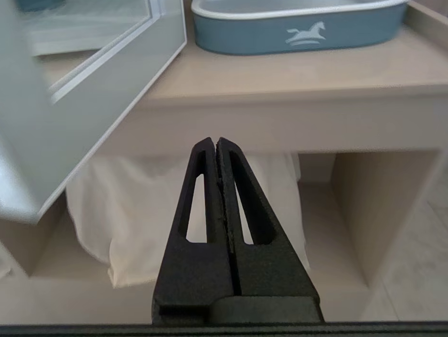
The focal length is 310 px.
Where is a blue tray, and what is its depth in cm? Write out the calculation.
Position in the image: (299, 21)
Endpoints: (194, 23), (401, 23)
Apparent size = 401 − 194 = 207 px
Actual size ≈ 31.6 cm
Distance = focal length × actual size ÷ apparent size = 310 × 31.6 ÷ 207 = 47.3 cm
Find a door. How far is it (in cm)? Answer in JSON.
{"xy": [26, 117], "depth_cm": 20.6}
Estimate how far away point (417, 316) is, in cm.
94.6
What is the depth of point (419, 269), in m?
1.102
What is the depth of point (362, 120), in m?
0.412
